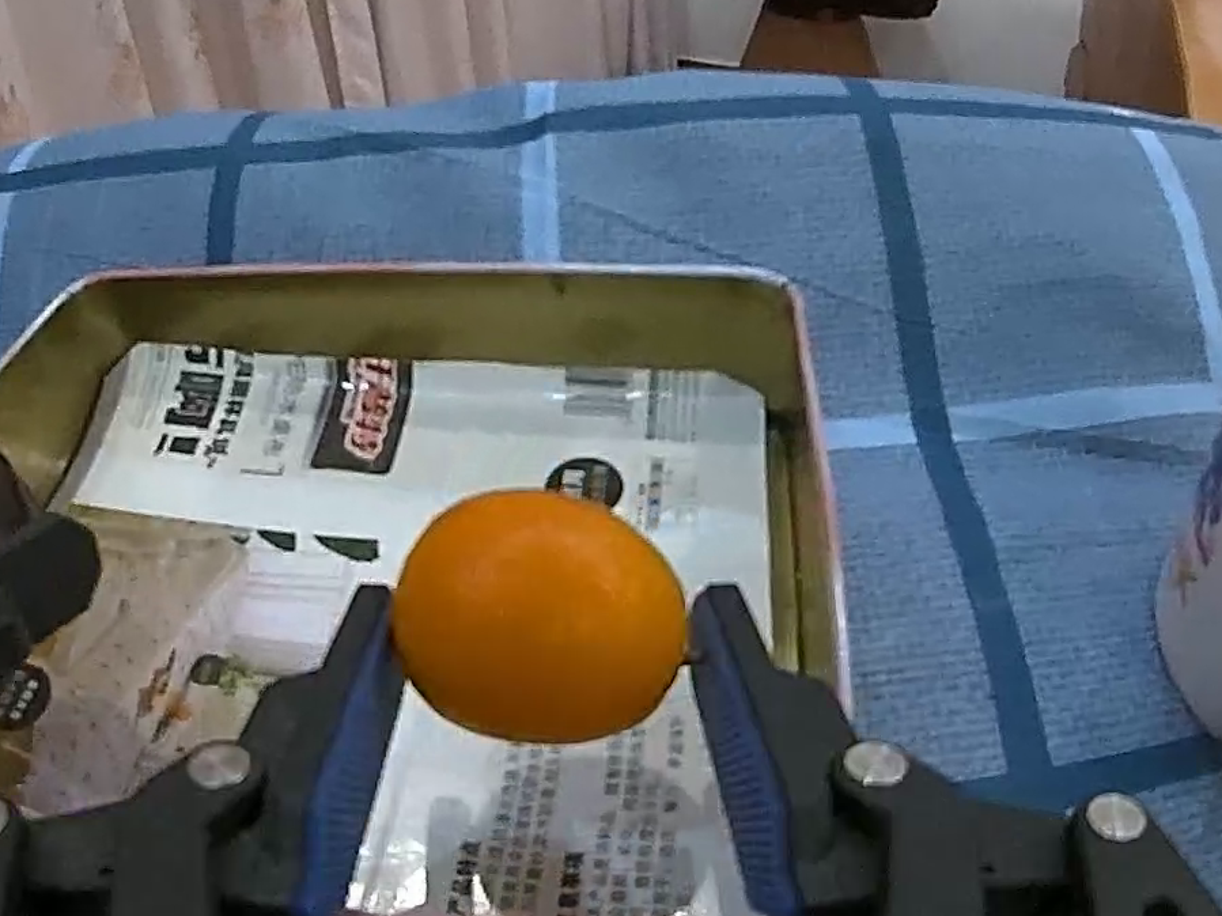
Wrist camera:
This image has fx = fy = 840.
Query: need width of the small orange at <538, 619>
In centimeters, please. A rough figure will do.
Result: Somewhere near 4 centimeters.
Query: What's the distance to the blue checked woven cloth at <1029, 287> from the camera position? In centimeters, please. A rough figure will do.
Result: Looks like 21 centimeters.
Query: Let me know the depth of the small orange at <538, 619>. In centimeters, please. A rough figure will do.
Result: The camera is 10 centimeters from the small orange at <538, 619>.
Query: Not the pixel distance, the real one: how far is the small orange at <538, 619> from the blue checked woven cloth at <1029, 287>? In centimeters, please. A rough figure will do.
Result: Roughly 19 centimeters in a straight line.
